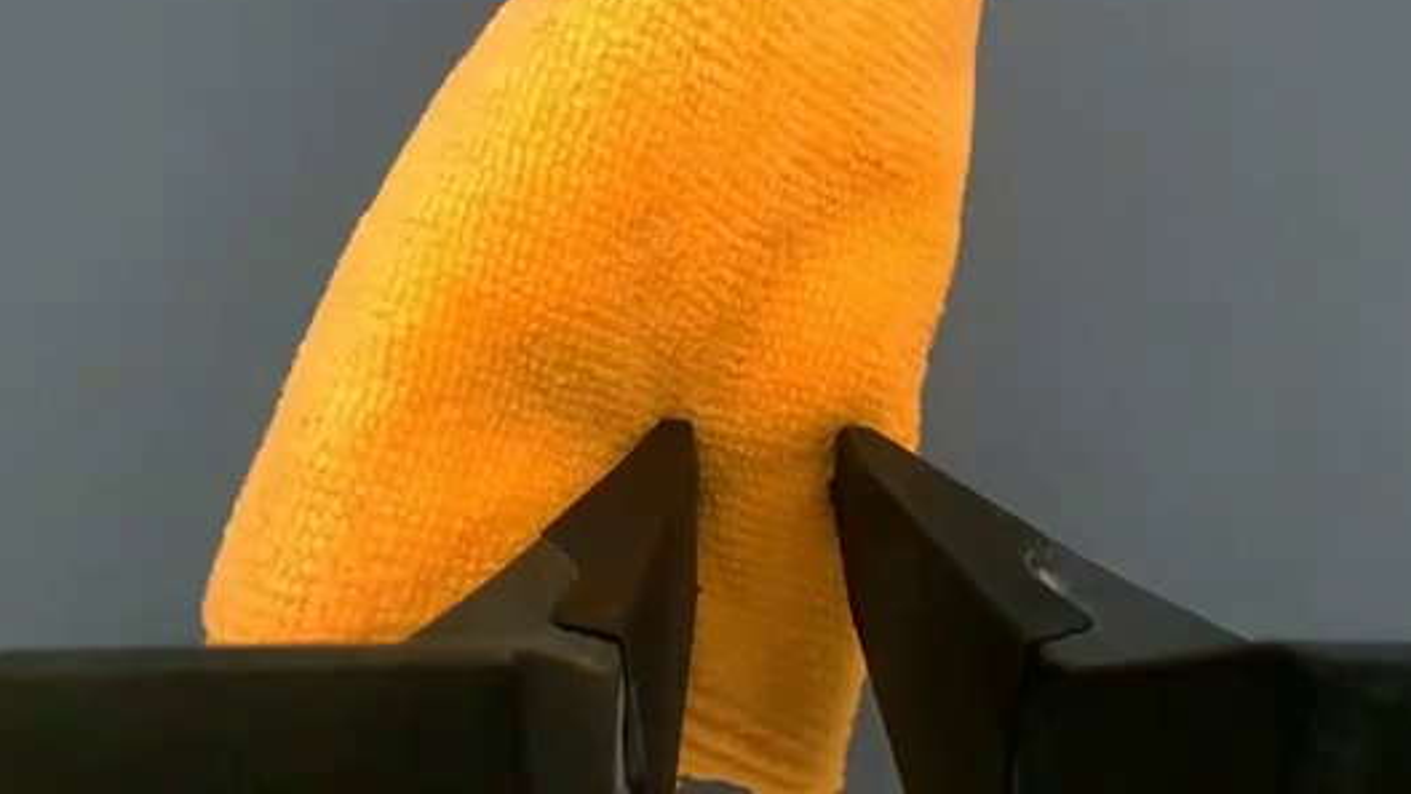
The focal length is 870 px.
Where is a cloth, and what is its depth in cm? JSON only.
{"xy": [656, 241], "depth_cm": 10.2}
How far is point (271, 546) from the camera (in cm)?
9.7
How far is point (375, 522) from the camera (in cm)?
9.7
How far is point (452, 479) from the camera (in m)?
0.098
